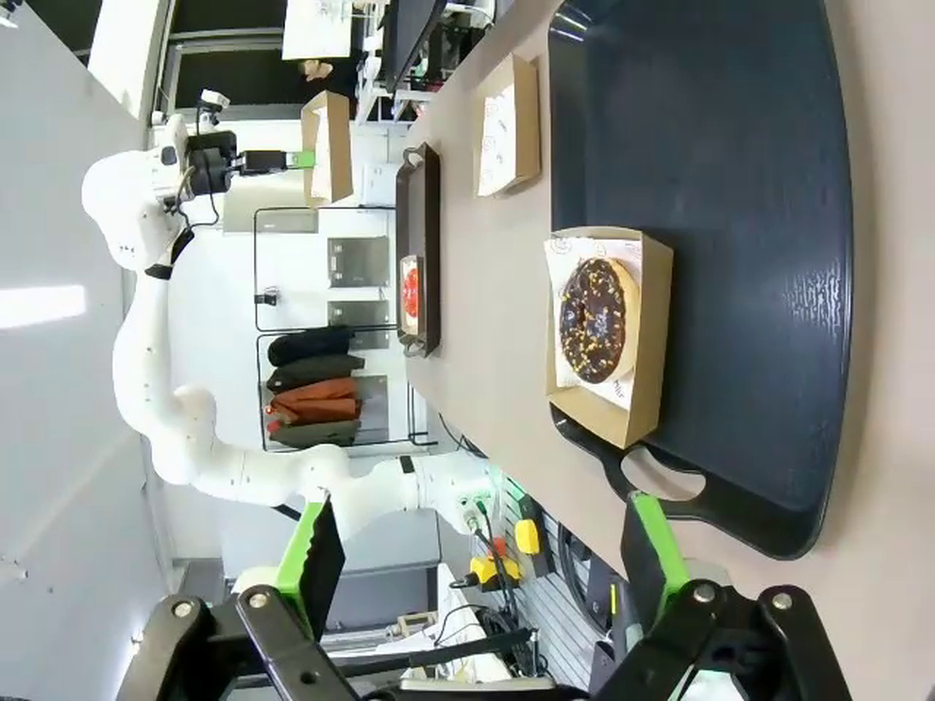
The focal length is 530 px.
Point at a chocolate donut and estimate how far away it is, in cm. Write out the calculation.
Location: (596, 322)
Edge pixels: (598, 259), (598, 381)
Span in the image = 381 - 259 = 122 px
Actual span ≈ 8.9 cm
Depth = focal length × actual span / span in the image = 530 × 8.9 / 122 = 38.7 cm
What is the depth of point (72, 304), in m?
2.359
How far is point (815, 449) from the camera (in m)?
0.230
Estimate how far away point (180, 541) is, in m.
3.783
